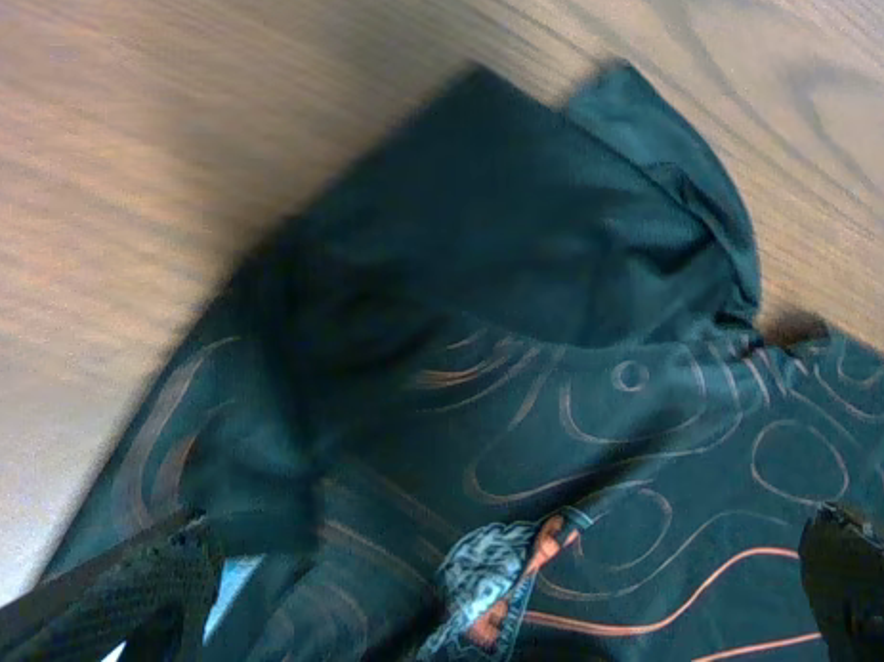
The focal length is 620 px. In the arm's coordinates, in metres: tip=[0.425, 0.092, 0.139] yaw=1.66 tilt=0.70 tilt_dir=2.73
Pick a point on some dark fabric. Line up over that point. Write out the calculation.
Dark fabric: at (476, 357)
Where the gripper would land: (361, 461)
Offset right in the image ≈ 0.044 m
Offset up in the image ≈ 0.040 m
Image right, in the arm's axes = (cos(yaw), sin(yaw)) = (cos(1.66), sin(1.66)) = (-0.089, 0.996)
Image up, in the arm's axes = (-sin(yaw), cos(yaw)) = (-0.996, -0.089)
Move = offset right × image right + offset up × image up = 0.044 × (-0.089, 0.996) + 0.040 × (-0.996, -0.089) = (-0.044, 0.040) m
Target = tip + move = (0.425, 0.092) + (-0.044, 0.040) = (0.381, 0.132) m
Length of the move = √((-0.044)² + 0.040²) = 0.059 m
Lined up already (within 0.02 m)? 0.059 ≥ 0.02, so no
